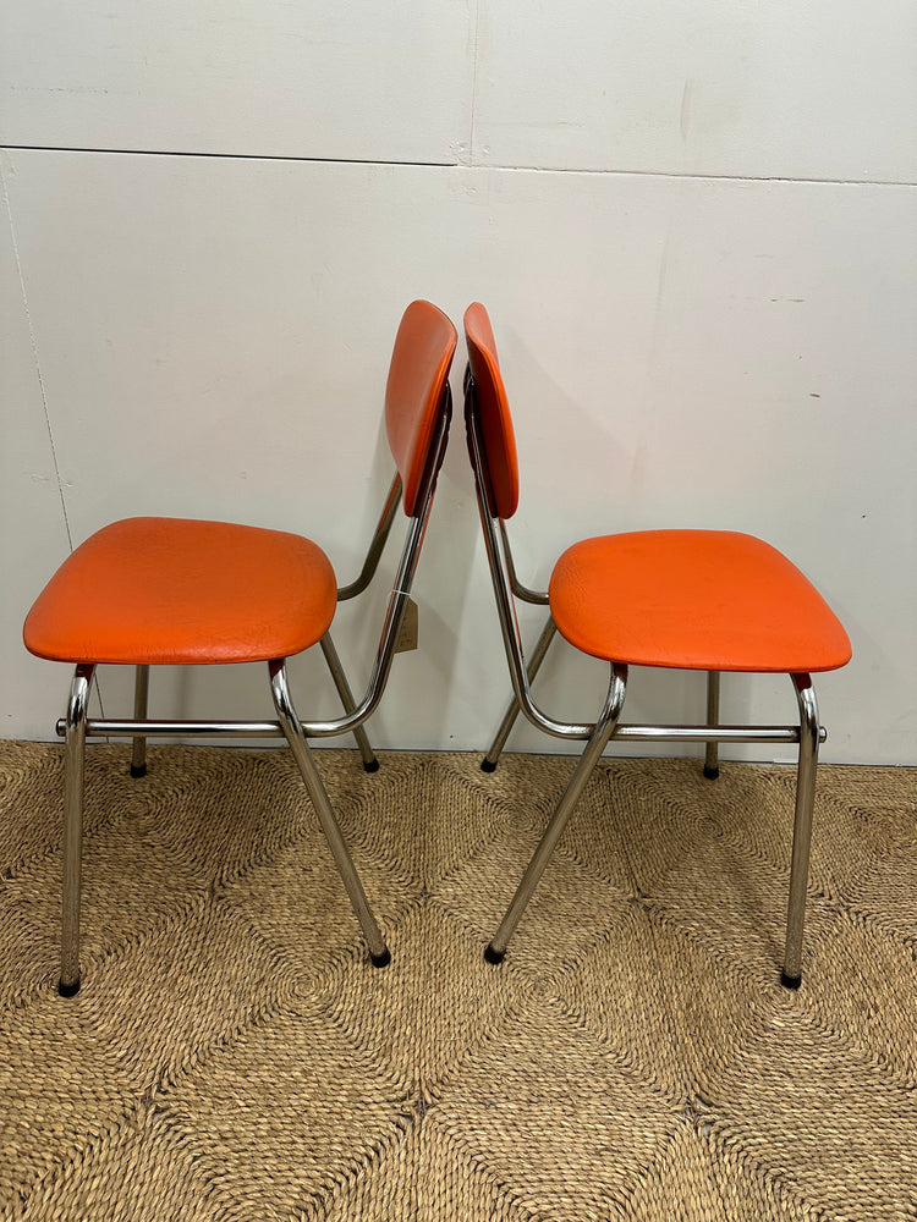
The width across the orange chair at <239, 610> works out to 44 centimetres.
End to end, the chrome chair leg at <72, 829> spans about 40 centimetres.
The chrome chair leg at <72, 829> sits 136 centimetres from the camera.
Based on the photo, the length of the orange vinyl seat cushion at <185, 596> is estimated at 38 centimetres.
